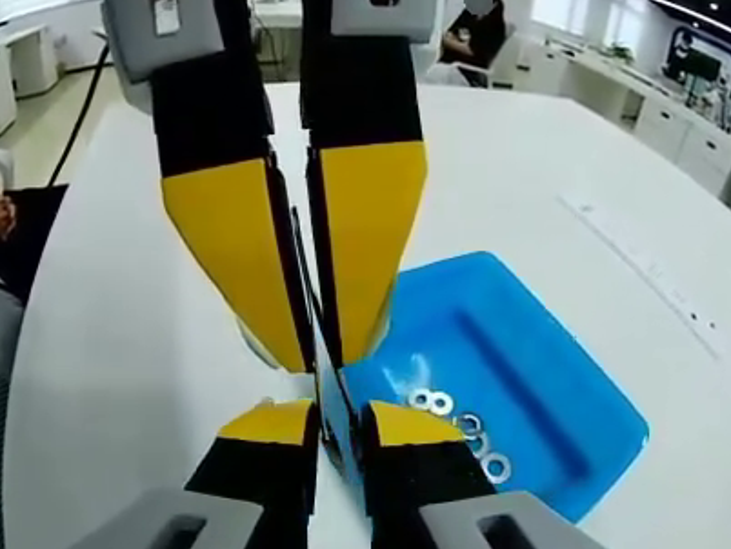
[request] Quick check: how far is the spot at pixel (160, 200) from the spot at pixel (259, 324) in m?
[reply] about 0.321 m
[request] Find the distance between the spot at pixel (462, 337) and the camera. (Unit: m)
[reply] about 0.261 m
[request] Does the gap between the lens and the spot at pixel (424, 68) exceed 0.03 m?
[reply] yes
[request] Range to the spot at pixel (659, 382) in m?
[reply] about 0.243 m
[request] Estimate the camera's range to the spot at pixel (342, 326). (Unit: m)
[reply] about 0.080 m
[request] Depth reading at the spot at pixel (259, 324) in m?
[reply] about 0.076 m
[request] Next, the distance between the spot at pixel (462, 337) and the spot at pixel (350, 504). (Unit: m)
[reply] about 0.137 m
